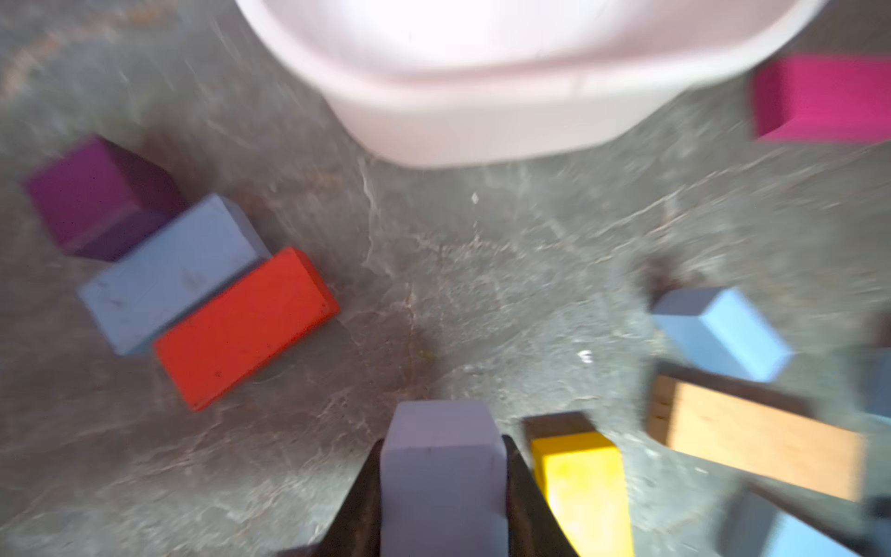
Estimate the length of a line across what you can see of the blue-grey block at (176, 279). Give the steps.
Real size ≈ 3.0 cm
Opposite edges: (147, 239), (196, 306)
Size in the image = √((196 − 147)² + (306 − 239)²) = 83 px
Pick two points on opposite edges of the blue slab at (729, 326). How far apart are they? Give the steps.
Real size ≈ 3.1 cm
Opposite edges: (691, 362), (752, 306)
Size in the image = √((752 − 691)² + (362 − 306)²) = 83 px
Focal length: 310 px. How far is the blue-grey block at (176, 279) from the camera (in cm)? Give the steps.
Distance = focal length × real size ÷ size in the image = 310 × 3.0 ÷ 83 = 11.2 cm
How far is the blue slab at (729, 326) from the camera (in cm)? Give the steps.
Distance = focal length × real size ÷ size in the image = 310 × 3.1 ÷ 83 = 11.6 cm
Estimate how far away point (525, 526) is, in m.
0.064
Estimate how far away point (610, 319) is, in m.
0.137
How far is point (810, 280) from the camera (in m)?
0.142
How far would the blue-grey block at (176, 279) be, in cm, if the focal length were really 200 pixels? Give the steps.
Distance = focal length × real size ÷ size in the image = 200 × 3.0 ÷ 83 = 7.2 cm
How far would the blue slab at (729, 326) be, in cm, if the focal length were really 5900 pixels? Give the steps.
Distance = focal length × real size ÷ size in the image = 5900 × 3.1 ÷ 83 = 220.4 cm
